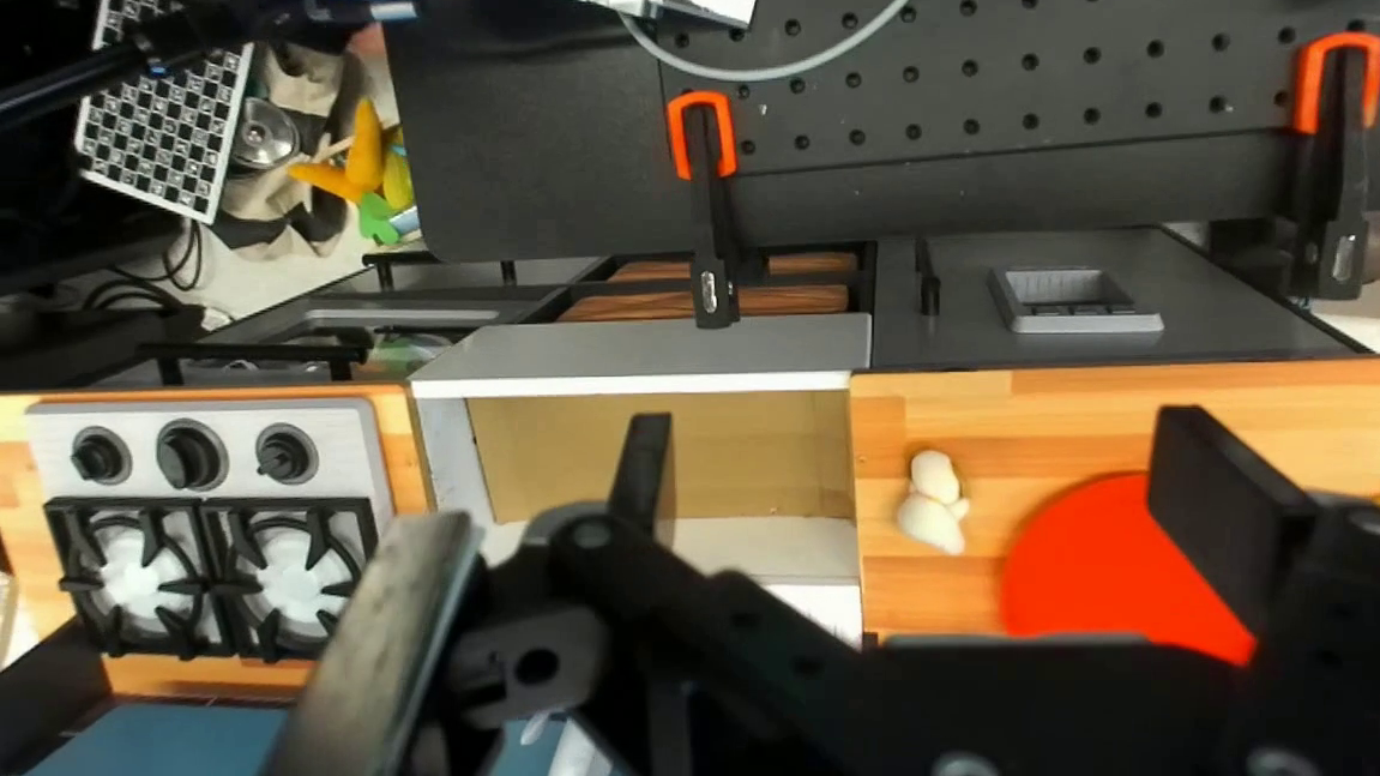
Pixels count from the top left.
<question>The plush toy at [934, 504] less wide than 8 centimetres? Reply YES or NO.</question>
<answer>YES</answer>
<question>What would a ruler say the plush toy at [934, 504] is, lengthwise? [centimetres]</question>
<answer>6.4</answer>
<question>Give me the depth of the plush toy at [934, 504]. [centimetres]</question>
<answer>59.8</answer>
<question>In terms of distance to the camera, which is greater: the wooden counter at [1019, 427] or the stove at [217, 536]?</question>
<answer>stove</answer>
